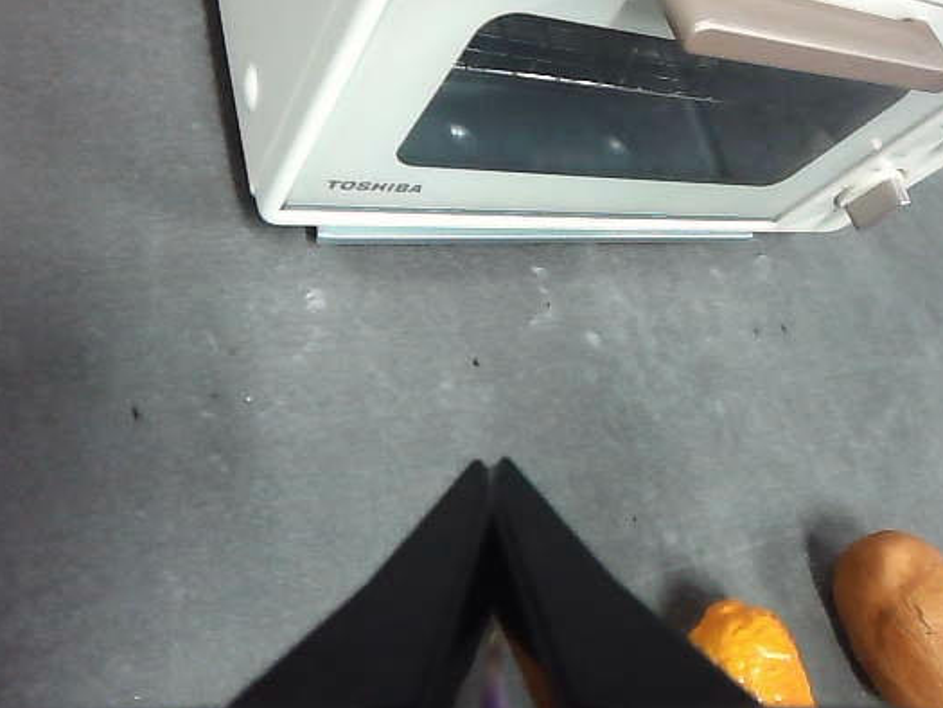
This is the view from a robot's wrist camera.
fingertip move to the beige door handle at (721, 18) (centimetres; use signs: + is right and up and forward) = [+7, +6, +15]
